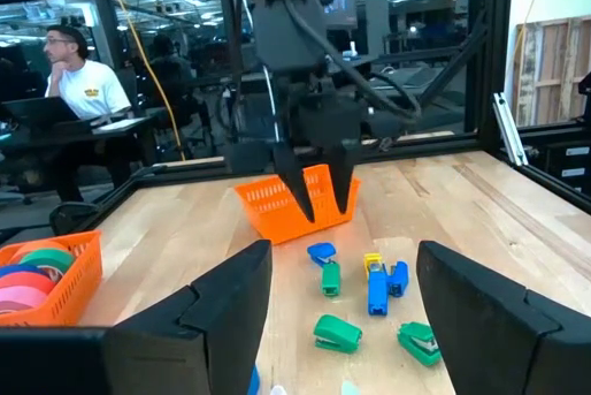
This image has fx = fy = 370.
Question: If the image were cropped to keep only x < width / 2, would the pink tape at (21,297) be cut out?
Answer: no

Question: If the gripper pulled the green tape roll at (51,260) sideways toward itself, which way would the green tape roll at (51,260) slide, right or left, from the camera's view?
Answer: right

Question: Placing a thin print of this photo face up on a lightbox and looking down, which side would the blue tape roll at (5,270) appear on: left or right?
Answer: left

